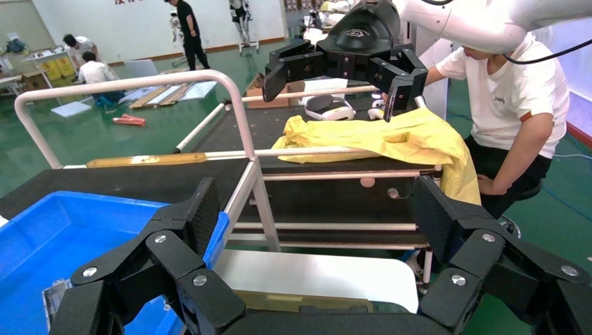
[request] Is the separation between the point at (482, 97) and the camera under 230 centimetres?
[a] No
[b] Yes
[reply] [b]
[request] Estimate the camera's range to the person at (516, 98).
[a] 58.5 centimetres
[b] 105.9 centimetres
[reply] [b]
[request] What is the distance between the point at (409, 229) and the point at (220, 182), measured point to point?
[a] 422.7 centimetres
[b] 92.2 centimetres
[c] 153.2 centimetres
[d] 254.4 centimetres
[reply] [b]
